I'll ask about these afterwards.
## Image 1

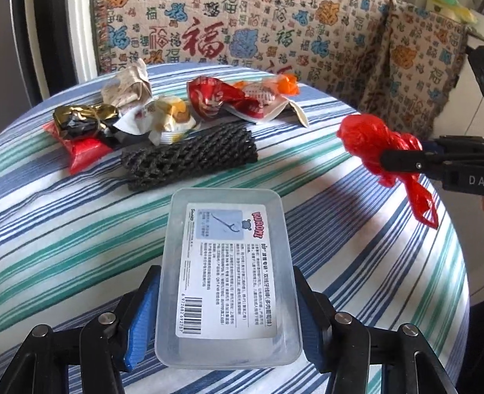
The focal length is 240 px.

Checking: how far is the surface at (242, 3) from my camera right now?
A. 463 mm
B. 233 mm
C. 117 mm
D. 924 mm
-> A
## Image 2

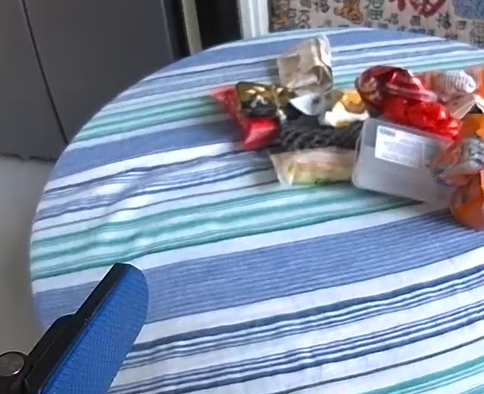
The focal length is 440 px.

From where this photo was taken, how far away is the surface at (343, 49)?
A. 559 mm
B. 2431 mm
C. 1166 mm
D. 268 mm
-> A
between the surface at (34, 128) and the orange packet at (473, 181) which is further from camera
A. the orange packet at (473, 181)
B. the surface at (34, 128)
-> B
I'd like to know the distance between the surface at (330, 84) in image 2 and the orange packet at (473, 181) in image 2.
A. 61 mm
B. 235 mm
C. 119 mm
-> B
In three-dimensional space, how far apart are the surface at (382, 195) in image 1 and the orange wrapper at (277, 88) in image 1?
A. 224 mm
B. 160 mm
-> B
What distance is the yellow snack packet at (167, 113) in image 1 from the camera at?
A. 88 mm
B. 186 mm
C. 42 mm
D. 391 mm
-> B
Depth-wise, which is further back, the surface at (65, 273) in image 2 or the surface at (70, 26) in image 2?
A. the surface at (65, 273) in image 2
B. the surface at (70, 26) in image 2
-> B
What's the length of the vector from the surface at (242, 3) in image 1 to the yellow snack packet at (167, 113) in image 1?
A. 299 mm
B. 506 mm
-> B
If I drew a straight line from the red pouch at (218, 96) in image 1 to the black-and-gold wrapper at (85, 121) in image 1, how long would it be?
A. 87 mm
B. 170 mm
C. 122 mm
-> C
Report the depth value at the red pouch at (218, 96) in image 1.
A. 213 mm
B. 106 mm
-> A
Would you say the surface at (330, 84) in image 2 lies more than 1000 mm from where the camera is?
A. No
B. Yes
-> A
